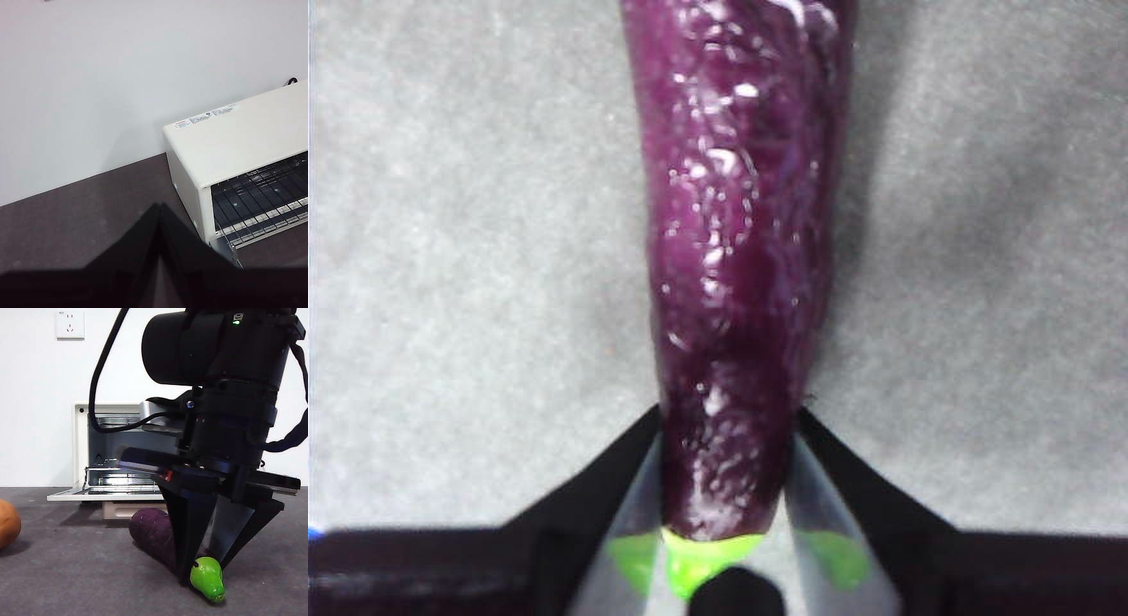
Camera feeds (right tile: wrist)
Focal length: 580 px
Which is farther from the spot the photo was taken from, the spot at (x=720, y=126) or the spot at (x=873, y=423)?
The spot at (x=873, y=423) is the more distant one.
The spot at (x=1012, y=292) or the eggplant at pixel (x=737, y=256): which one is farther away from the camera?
The spot at (x=1012, y=292), I'd say.
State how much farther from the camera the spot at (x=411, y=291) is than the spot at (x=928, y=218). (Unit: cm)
Depth difference is 2.2 cm.
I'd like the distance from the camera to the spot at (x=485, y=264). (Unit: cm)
Somewhere near 14.5 cm.
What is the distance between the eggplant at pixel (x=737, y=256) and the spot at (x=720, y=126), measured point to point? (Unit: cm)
approx 2.0 cm
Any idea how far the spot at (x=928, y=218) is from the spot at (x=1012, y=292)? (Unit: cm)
2.5 cm
